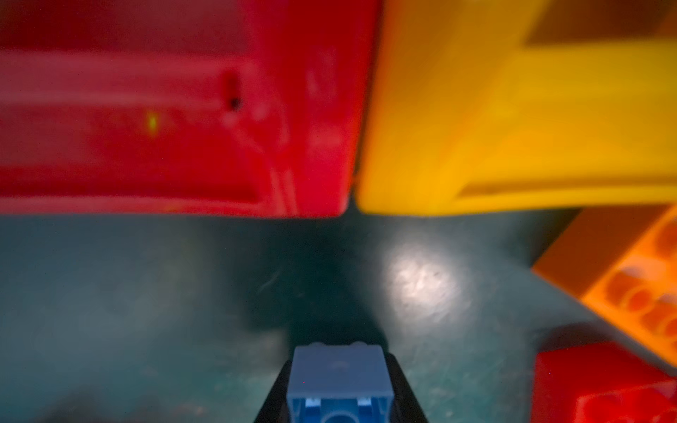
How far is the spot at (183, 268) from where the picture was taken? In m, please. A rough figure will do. I'd estimate 0.08 meters.
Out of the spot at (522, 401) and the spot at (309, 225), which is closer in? I'd say the spot at (309, 225).
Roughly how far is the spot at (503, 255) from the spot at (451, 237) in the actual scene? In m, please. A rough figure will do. Somewhere around 0.02 meters.
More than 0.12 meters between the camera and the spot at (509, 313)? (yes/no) no
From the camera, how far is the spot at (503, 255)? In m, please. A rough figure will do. 0.08 meters from the camera.
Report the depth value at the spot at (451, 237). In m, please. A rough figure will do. 0.08 meters from the camera.
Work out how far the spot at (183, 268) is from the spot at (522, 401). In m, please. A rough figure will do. About 0.15 meters apart.
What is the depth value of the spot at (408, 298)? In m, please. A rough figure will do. That's 0.09 meters.
